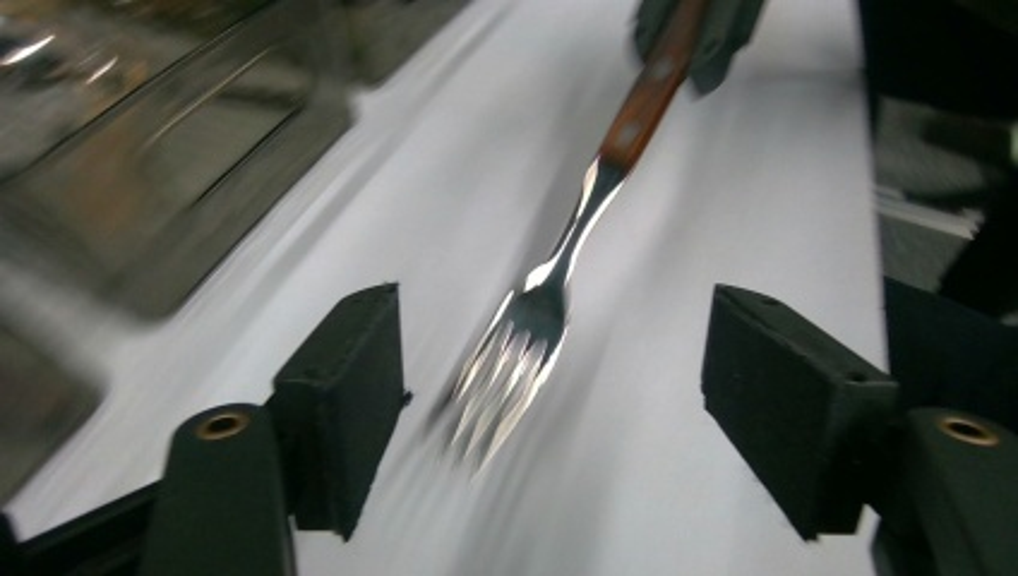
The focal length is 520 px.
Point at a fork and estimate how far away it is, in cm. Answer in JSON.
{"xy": [507, 368], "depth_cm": 19.2}
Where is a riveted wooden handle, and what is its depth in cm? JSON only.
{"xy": [668, 61], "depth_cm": 18.1}
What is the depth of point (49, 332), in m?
0.19
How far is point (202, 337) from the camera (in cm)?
19.6
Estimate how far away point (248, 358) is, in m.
0.19
